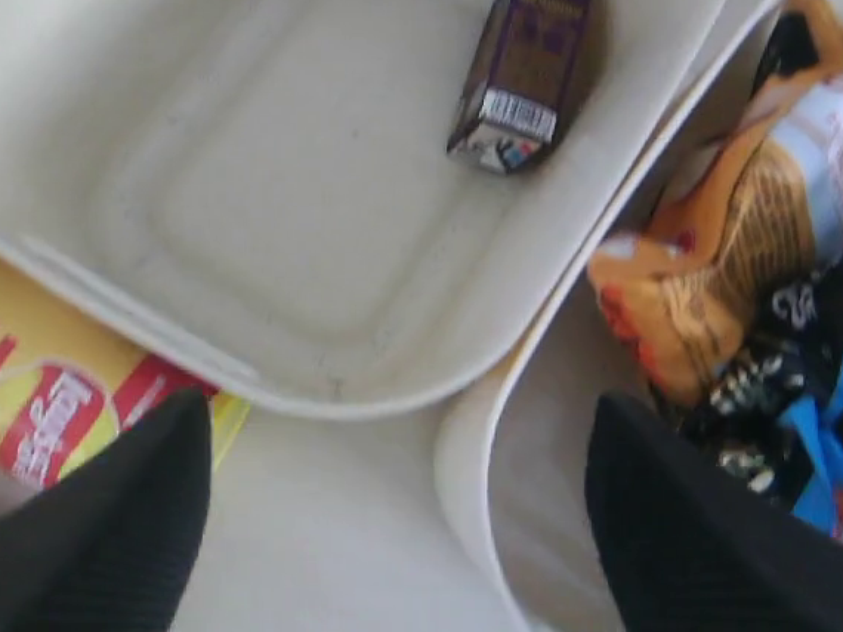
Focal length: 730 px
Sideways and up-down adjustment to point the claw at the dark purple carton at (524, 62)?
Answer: Right 48 millimetres, up 37 millimetres.
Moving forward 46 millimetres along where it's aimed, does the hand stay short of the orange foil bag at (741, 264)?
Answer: Yes.
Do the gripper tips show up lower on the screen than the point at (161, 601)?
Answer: No.
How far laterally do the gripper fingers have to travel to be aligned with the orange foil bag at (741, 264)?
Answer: Right 102 millimetres.
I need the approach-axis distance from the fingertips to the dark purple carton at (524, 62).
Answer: 203 millimetres.
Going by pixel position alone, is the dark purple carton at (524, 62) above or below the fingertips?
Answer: Above.
